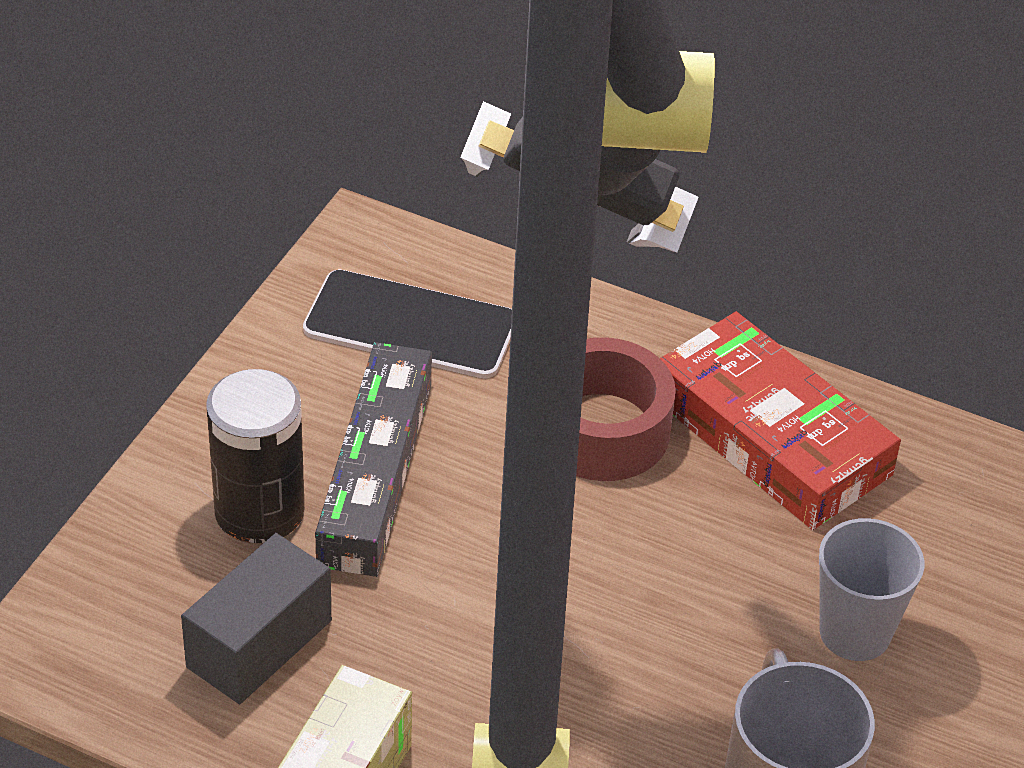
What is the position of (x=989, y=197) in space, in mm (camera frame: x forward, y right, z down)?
(3419, 669, -261)

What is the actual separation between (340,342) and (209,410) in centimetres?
23.2

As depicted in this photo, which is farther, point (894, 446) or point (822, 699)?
point (894, 446)

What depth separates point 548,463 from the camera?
1368 millimetres

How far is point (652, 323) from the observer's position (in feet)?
6.40

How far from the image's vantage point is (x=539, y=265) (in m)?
1.30

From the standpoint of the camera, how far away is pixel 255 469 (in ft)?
5.62

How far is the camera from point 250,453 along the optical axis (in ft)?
5.58

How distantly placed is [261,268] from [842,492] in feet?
5.22

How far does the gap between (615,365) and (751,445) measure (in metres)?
0.13

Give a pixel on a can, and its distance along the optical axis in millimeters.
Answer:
[256, 455], 1704 millimeters

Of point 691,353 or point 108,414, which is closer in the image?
point 691,353

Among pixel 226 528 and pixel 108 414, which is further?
pixel 108 414

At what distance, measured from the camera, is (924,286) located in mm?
3288

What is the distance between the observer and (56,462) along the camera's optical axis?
300.9cm

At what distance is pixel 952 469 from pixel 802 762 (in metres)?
0.31

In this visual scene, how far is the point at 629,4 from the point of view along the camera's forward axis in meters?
1.25

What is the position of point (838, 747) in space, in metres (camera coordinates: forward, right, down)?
(1.624, 0.217, 0.242)
